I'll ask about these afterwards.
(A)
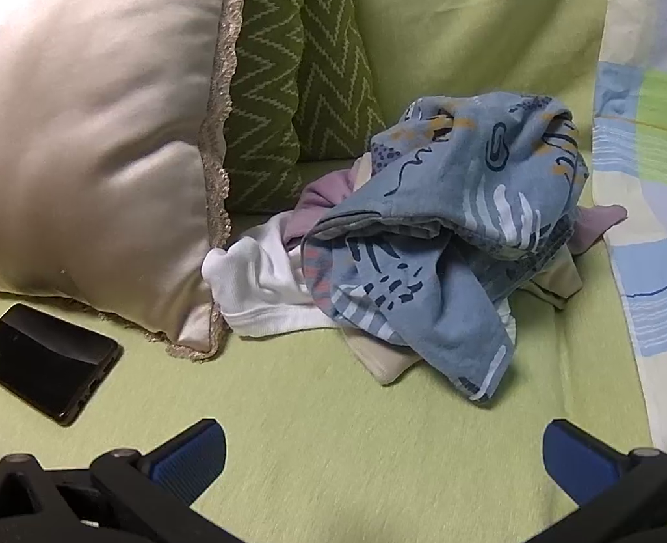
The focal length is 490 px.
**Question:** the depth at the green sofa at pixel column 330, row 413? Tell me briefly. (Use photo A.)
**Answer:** Depth: 10.6 inches.

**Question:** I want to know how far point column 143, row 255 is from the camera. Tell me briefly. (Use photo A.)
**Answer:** About 11.8 inches.

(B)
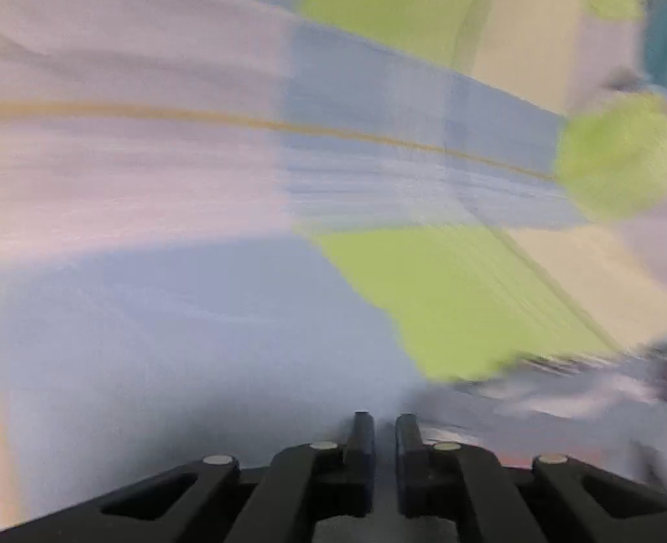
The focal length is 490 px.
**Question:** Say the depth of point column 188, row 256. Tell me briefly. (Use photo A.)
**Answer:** That's 12.2 inches.

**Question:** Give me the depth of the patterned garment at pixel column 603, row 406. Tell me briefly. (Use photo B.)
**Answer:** It's roughly 7.5 inches from the lens.

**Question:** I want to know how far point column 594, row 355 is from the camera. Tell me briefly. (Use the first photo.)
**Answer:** It's roughly 11.7 inches from the lens.

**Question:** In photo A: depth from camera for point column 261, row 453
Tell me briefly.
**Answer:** It's roughly 9.9 inches from the lens.

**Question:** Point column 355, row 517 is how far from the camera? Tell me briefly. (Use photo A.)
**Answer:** 8.5 inches, roughly.

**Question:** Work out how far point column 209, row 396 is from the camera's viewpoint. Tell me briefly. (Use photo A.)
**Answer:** Close to 11.3 inches.

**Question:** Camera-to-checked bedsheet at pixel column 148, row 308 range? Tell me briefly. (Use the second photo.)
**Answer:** The depth is 7.0 inches.

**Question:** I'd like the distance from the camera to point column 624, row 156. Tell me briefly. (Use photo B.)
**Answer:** Depth: 17.9 inches.

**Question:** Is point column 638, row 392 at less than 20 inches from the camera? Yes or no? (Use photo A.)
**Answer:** Yes.

